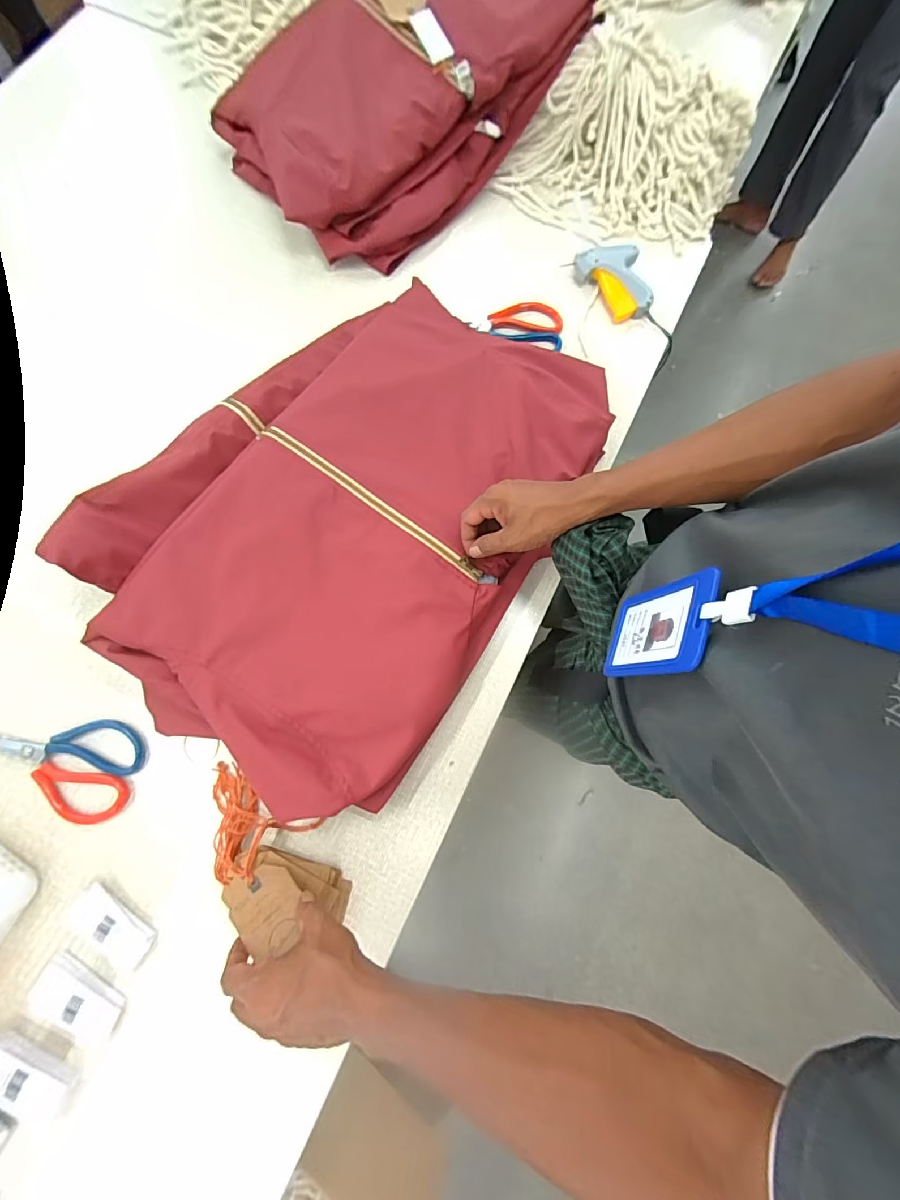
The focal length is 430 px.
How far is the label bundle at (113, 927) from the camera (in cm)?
43.3
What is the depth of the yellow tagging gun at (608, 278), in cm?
63.3
